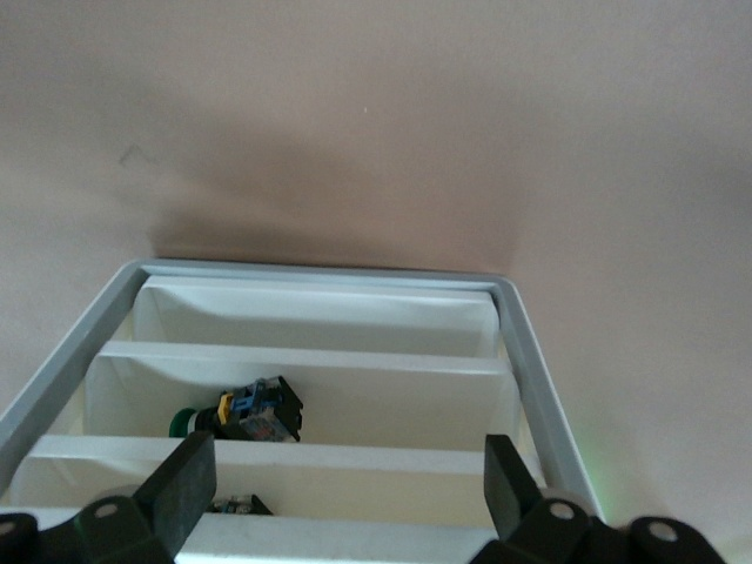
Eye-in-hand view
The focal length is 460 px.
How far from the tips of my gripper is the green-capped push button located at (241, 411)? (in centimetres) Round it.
13 cm.

